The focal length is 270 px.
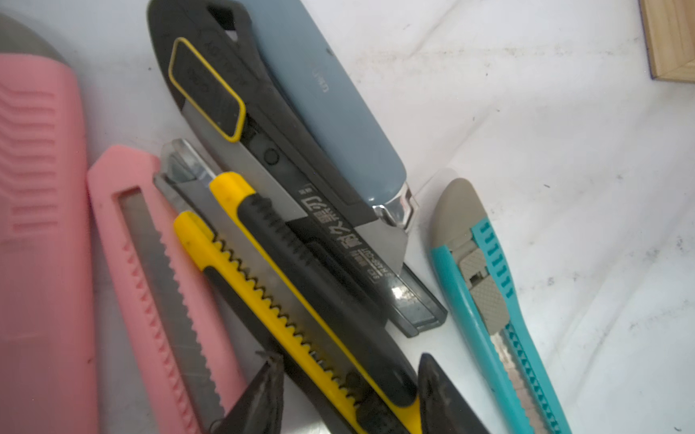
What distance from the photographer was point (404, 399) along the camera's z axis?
0.276 feet

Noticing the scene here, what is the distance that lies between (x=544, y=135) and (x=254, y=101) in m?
0.151

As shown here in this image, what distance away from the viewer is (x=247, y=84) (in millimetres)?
84

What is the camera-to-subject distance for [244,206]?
0.083 m

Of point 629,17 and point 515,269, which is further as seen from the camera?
point 629,17

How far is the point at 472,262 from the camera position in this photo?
11.7 centimetres

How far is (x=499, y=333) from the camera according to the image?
0.413 ft

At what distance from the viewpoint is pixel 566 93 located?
15.2 centimetres

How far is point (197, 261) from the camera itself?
9.3cm

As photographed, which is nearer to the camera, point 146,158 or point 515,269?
point 146,158

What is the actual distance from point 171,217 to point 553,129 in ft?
0.623

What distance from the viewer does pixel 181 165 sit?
9.3 cm

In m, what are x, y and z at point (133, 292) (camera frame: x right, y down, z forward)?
(-0.073, 0.024, 0.093)

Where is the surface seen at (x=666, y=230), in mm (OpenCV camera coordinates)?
(193, 8, 159)

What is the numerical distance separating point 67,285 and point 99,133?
2.07 inches

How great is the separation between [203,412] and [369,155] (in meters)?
0.103

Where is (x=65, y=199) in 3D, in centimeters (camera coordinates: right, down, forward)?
(-9.4, -0.5, 9.1)

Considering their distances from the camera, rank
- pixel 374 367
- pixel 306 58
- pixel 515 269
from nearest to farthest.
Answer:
pixel 374 367
pixel 306 58
pixel 515 269

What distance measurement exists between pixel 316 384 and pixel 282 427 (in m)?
0.035

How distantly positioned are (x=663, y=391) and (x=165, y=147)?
27.2cm

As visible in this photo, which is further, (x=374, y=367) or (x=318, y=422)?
(x=318, y=422)

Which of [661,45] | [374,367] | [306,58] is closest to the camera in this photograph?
[374,367]

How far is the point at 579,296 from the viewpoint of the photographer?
141mm
